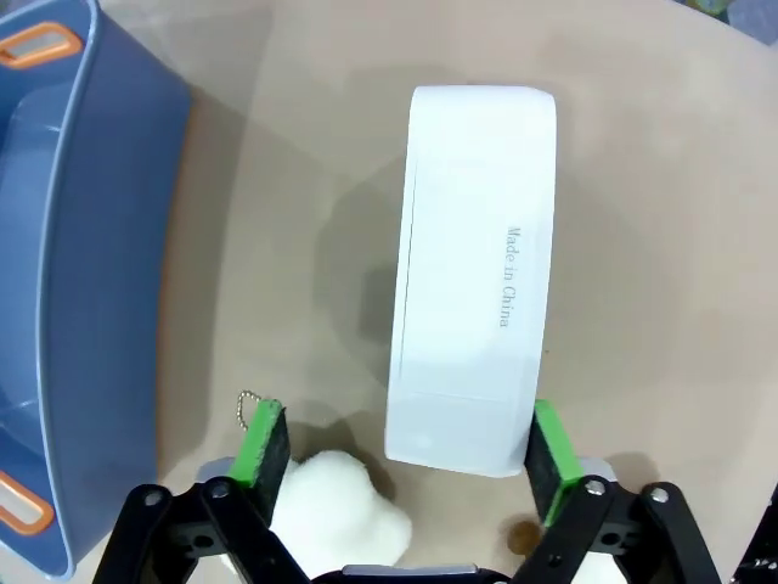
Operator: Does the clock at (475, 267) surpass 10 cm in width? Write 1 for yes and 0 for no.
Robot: 0
